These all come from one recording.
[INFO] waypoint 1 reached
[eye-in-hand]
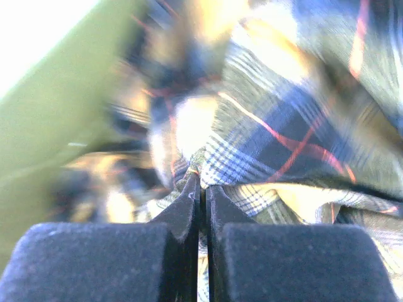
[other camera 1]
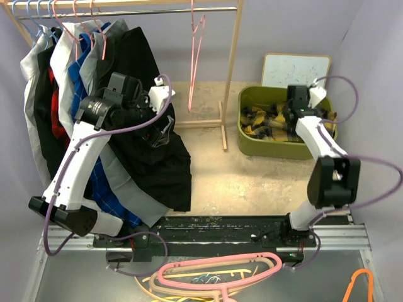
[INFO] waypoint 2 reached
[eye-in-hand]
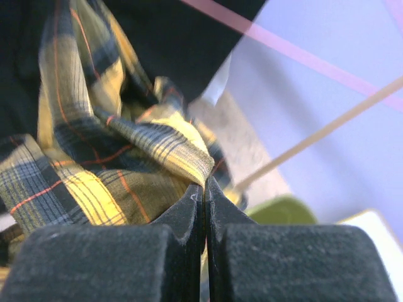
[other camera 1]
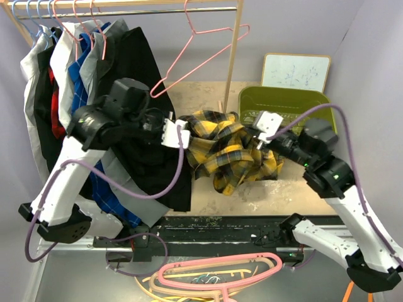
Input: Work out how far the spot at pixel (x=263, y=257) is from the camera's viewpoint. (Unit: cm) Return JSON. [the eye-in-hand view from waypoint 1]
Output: {"result_cm": 3.2}
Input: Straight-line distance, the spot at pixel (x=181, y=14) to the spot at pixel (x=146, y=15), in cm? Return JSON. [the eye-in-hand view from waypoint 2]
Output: {"result_cm": 6.5}
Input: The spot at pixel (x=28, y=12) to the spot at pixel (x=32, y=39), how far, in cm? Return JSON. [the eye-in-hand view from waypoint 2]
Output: {"result_cm": 3.9}
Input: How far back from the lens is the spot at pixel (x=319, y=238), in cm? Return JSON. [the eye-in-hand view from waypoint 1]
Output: {"result_cm": 3.3}
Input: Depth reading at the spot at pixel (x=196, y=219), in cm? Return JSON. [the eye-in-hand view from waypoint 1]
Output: {"result_cm": 8.3}
